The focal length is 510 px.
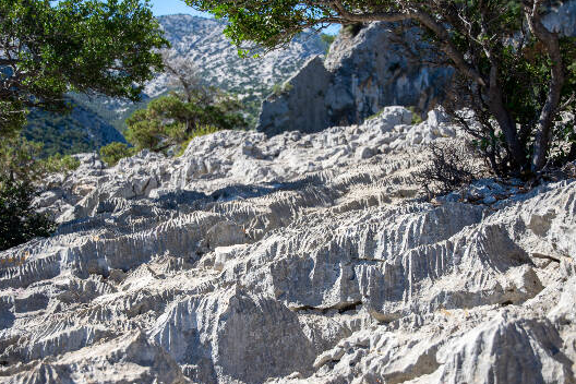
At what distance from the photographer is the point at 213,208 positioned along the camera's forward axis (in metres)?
7.60

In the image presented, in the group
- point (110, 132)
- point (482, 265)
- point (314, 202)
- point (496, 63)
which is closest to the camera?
point (482, 265)

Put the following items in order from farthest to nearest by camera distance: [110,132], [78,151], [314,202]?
[110,132]
[78,151]
[314,202]

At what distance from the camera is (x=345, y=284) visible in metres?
4.19

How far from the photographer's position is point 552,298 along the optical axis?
9.21 feet

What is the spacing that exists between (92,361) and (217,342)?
96 cm

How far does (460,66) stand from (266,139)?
9.12 meters

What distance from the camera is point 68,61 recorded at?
33.1ft

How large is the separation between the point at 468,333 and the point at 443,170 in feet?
14.3

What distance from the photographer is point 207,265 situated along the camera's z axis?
564 centimetres

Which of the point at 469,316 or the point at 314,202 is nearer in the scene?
the point at 469,316

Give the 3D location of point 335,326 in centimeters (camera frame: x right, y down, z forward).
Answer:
(36, 103, 388)

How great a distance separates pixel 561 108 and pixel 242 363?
16.3ft

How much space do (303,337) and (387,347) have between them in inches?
37.0

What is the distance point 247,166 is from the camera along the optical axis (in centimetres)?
1168

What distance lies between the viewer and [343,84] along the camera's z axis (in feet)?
81.9

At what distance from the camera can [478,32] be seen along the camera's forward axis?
7077 millimetres

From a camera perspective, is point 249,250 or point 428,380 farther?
point 249,250

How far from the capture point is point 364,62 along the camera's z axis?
81.7 ft

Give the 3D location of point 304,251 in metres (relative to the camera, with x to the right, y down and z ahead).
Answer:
(0.16, 0.55, 4.67)

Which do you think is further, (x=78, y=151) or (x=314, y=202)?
(x=78, y=151)

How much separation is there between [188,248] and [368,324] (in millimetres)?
3260

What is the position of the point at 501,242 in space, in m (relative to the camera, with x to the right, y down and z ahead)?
(1.63, 0.39, 3.86)
